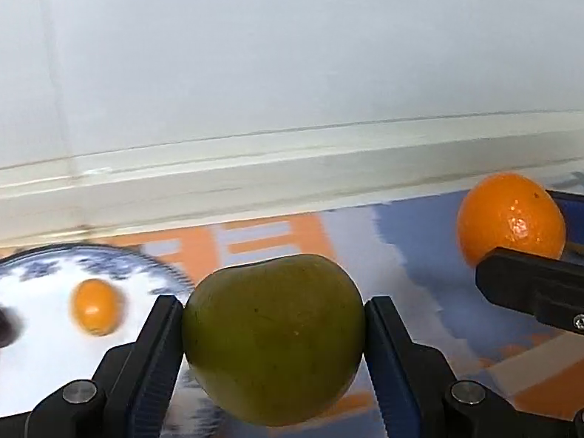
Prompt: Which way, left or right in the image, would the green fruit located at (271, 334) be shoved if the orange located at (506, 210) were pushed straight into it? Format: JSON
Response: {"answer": "left"}

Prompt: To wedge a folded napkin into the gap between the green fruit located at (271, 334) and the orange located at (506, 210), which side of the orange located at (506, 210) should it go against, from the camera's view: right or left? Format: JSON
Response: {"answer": "left"}

